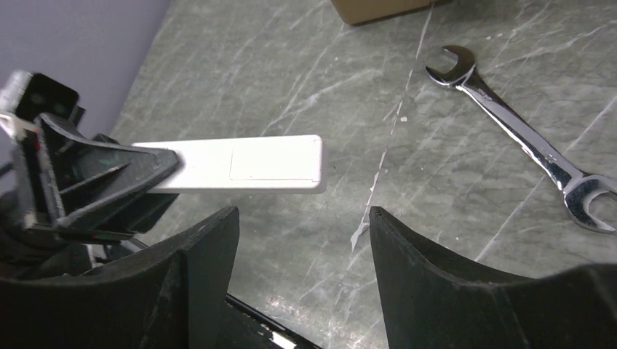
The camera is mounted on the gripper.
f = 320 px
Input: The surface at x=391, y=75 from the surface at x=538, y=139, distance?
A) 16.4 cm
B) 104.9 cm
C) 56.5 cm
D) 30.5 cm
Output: A
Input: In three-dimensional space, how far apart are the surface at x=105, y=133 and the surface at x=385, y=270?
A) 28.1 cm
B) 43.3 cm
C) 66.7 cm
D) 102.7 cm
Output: C
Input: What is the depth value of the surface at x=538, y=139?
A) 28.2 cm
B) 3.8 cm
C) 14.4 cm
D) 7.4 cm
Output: A
